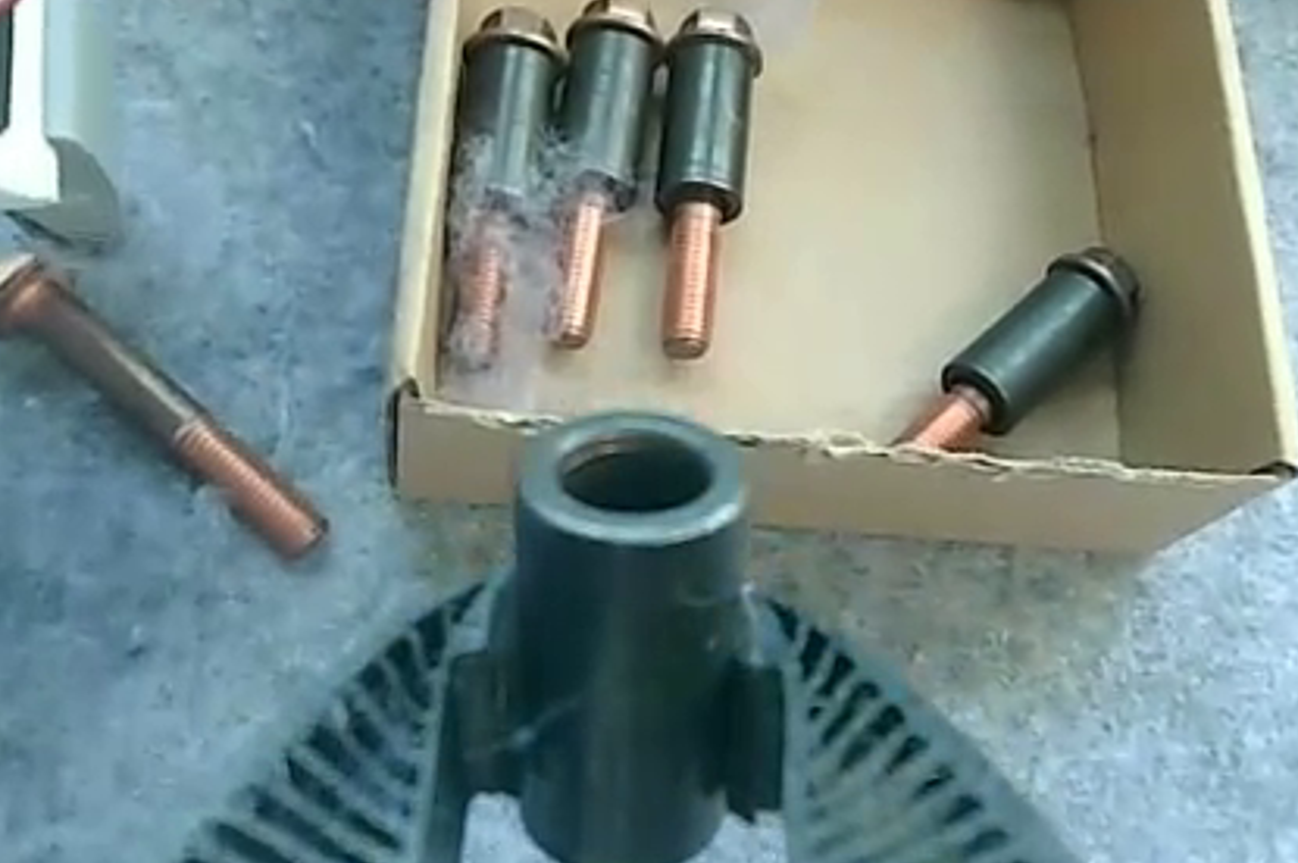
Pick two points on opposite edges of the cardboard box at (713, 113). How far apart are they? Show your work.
Real span ≈ 15.3 cm
Edges: (420, 89), (1252, 157)
Span in pixels = √((1252 - 420)² + (157 - 89)²) = 835 px
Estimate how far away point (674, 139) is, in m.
0.281
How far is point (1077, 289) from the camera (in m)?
0.283
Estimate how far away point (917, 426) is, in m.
0.273
